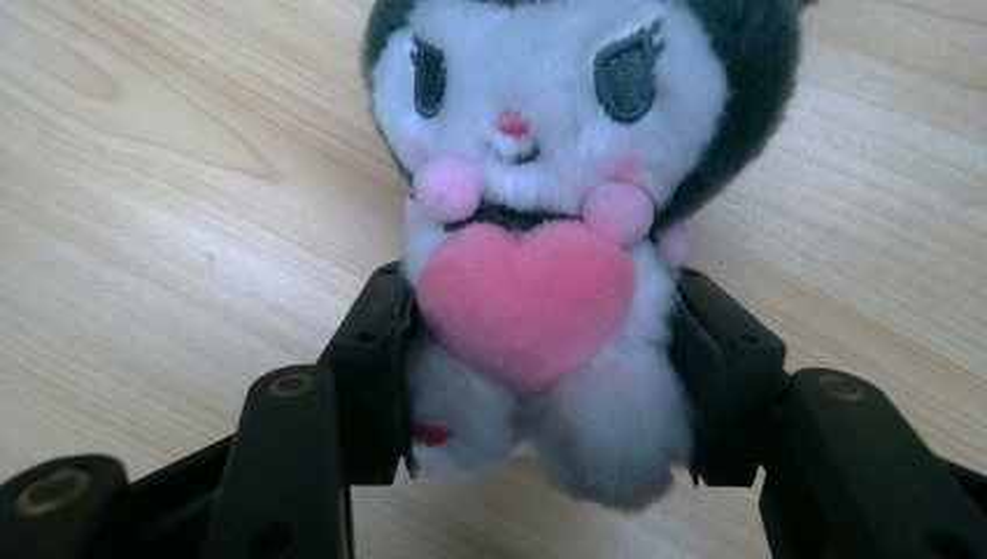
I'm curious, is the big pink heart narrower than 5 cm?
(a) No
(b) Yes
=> b
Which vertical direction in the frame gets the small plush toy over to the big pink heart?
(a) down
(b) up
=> a
